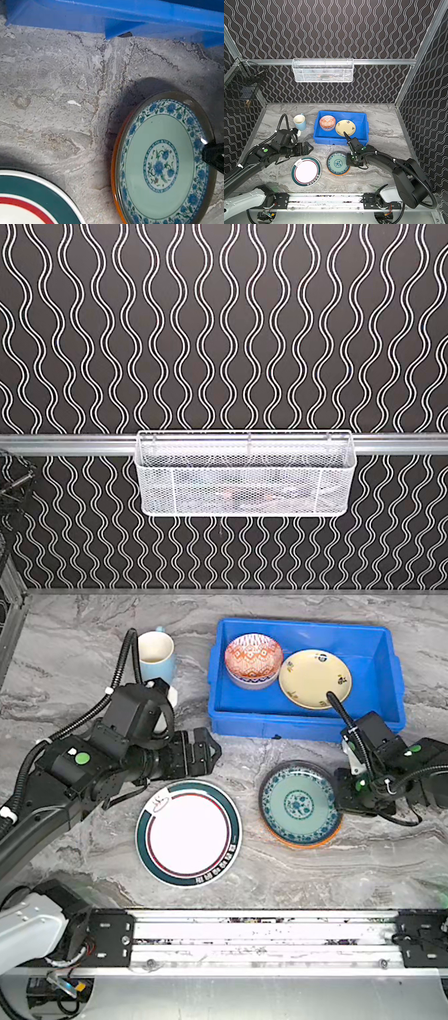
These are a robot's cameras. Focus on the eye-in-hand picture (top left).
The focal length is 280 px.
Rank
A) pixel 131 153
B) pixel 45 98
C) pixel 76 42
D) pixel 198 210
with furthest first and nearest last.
pixel 198 210 → pixel 131 153 → pixel 76 42 → pixel 45 98

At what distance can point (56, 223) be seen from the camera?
23.8cm

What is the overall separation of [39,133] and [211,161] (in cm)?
20.6

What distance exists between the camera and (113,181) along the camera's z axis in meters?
0.277

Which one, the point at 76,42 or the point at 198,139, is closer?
the point at 76,42

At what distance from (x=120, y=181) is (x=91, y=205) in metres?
0.036

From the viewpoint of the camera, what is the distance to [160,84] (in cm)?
33.8

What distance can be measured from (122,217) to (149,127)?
90 mm

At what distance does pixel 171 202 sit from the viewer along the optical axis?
13.03 inches

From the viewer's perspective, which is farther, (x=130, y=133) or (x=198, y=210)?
(x=198, y=210)

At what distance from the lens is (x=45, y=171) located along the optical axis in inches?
9.87

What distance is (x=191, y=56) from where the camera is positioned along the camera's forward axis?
1.218 feet

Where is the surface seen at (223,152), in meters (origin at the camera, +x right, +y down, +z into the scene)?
(0.123, 0.041, 0.332)

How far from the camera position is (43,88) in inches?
9.91

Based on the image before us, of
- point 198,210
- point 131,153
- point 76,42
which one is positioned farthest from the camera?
point 198,210

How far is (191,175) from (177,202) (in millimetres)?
35

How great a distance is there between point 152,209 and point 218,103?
0.172m

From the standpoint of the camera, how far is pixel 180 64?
35.9cm

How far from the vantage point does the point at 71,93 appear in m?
0.268

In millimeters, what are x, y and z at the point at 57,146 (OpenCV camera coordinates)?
(-51, 29, 258)

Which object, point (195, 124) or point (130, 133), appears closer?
point (130, 133)

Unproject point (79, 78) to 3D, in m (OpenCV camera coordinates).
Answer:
(-0.033, -0.031, 0.274)
